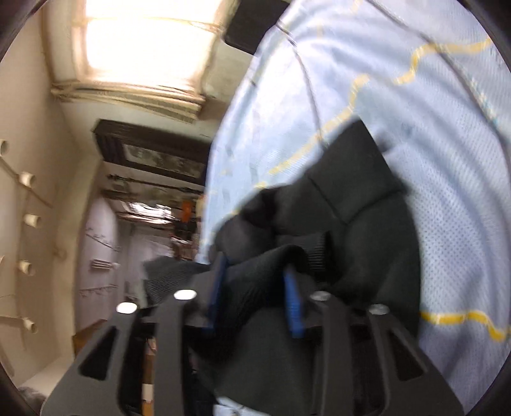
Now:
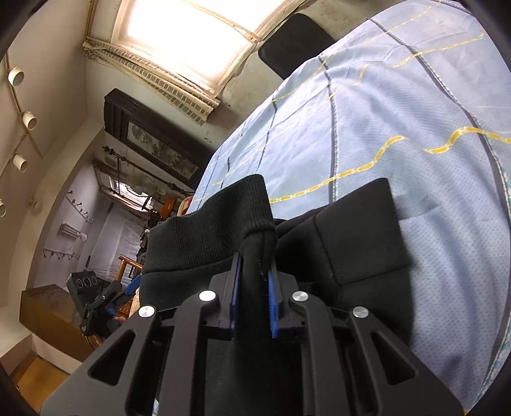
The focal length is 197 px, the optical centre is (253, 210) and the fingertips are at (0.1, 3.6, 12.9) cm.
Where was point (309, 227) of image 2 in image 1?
[306, 182]
